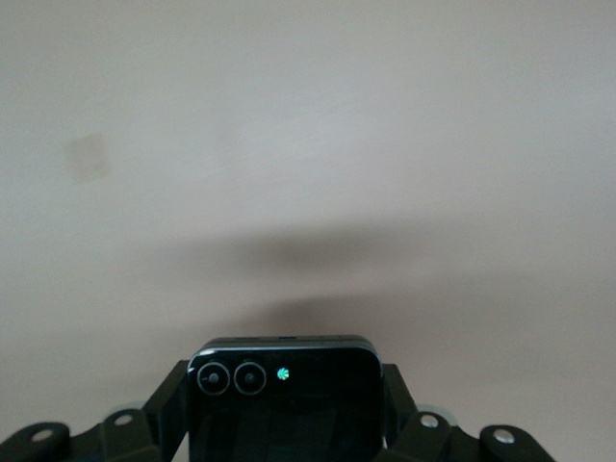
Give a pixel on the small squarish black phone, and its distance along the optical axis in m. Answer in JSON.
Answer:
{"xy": [285, 399], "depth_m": 0.135}

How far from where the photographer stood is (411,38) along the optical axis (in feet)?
0.85

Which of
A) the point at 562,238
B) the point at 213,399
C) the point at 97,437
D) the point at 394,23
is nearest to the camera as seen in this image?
the point at 97,437

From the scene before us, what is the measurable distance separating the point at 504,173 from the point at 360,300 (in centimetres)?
14.2

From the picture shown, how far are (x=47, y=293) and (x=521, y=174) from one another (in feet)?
1.18

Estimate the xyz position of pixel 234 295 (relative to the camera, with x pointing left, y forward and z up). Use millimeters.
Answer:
(57, 278, -45)

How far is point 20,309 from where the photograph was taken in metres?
0.27

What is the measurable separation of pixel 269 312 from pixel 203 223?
0.08m

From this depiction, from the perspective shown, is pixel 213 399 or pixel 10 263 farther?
pixel 10 263

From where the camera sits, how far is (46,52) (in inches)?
9.93

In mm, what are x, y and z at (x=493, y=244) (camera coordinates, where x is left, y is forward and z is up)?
(-137, 280, -7)

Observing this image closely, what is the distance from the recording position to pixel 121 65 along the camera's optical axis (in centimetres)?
25.5

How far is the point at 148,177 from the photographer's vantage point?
265 mm

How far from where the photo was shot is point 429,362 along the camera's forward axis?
28.9cm

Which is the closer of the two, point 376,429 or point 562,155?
point 376,429

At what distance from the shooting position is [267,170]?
0.27m

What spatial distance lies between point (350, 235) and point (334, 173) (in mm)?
46

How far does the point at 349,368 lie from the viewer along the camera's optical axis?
0.14 metres
